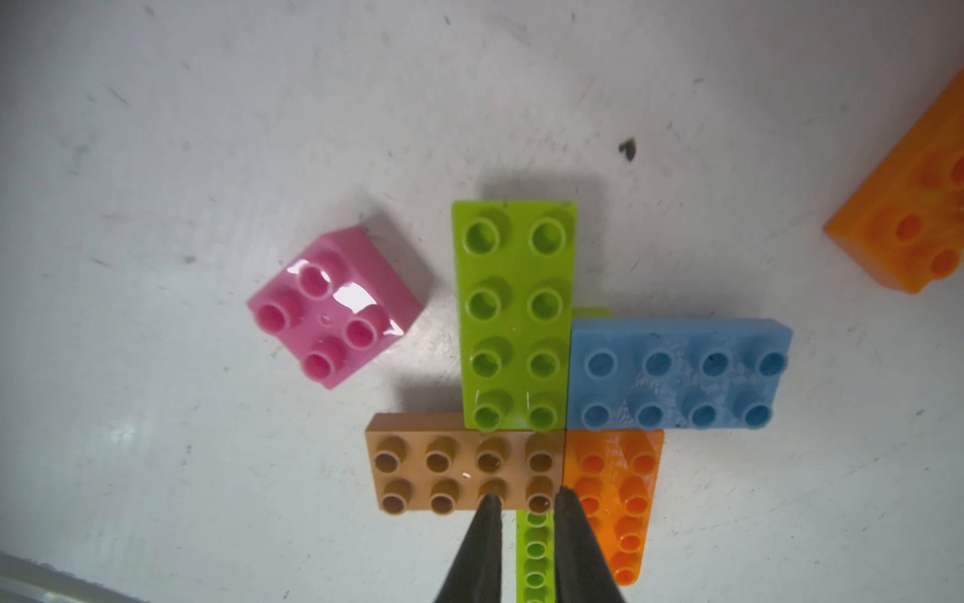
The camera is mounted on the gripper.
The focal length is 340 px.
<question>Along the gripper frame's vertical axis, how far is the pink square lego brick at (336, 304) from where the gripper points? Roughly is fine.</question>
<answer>Up: 5 cm</answer>
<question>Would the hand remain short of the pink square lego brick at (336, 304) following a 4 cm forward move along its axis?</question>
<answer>No</answer>
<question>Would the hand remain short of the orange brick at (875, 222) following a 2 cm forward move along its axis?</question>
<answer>Yes</answer>
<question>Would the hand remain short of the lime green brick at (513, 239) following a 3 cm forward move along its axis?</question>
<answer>No</answer>
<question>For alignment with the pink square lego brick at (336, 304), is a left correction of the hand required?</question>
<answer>Yes</answer>
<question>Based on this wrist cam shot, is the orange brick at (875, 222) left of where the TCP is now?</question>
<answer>No</answer>
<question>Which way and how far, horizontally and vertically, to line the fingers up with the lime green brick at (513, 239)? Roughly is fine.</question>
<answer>Right: 0 cm, up: 6 cm</answer>
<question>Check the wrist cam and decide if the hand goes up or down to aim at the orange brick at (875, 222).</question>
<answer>Up</answer>
